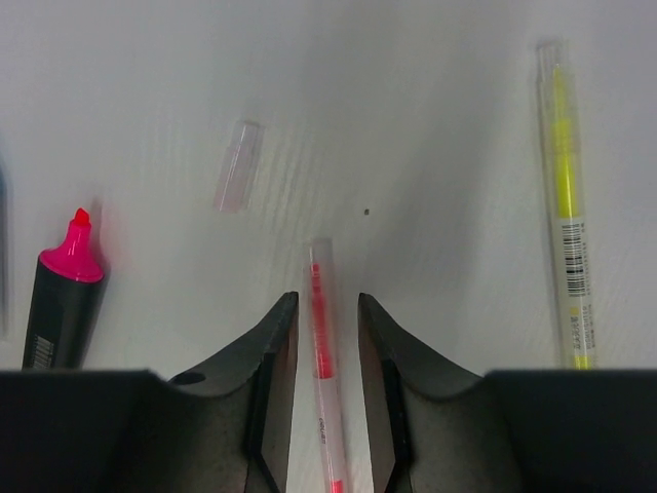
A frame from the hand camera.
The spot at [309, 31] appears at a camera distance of 136 mm.
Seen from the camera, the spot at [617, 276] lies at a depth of 135 mm.
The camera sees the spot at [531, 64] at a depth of 126 mm.
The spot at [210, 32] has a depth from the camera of 143 mm.
